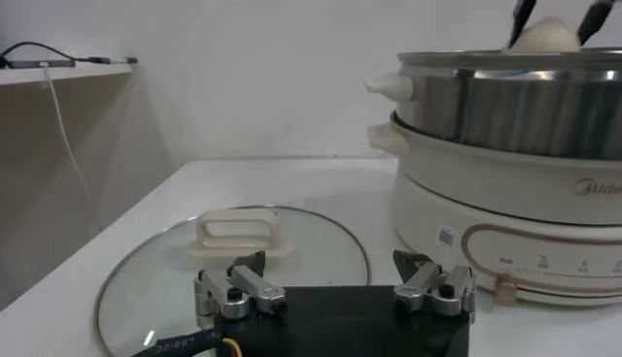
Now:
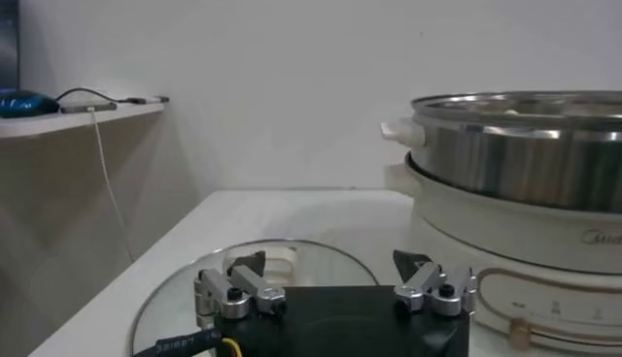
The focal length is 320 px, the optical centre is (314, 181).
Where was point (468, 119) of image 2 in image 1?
[459, 64]
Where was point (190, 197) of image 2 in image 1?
[164, 167]
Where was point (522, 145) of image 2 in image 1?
[516, 88]
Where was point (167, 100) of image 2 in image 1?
[135, 61]
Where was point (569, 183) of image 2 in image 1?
[563, 129]
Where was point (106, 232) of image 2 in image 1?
[74, 206]
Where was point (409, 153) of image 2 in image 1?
[395, 112]
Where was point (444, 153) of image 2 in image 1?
[432, 105]
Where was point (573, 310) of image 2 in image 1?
[559, 264]
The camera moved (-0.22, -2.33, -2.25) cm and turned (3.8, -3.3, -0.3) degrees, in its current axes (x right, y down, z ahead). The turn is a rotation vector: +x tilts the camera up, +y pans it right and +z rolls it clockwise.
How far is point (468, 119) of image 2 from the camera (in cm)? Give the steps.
Same point in image 1: (459, 64)
Lens distortion: small
Corrected for the turn = (459, 64) rotated by (-3.8, 3.3, 0.3) degrees = (479, 85)
Disparity in y = 85 − 119 = -34 px
Pixels from centre = 85 − 181 = -96 px
Depth = (focal length × move down − pixels from centre × move ahead) ÷ disparity = (320 × (-2.33) − (-96) × (-2.25)) ÷ (-34) = (-745.6 − 216) ÷ (-34) = -961.6 ÷ (-34) = 28.3 cm
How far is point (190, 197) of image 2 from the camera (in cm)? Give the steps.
Same point in image 1: (164, 167)
Lens distortion: small
Corrected for the turn = (164, 167) rotated by (-3.8, 3.3, 0.3) degrees = (186, 188)
Disparity in y = 188 − 197 = -9 px, too small to triangulate
Depth by eye ≈ 78.5 cm
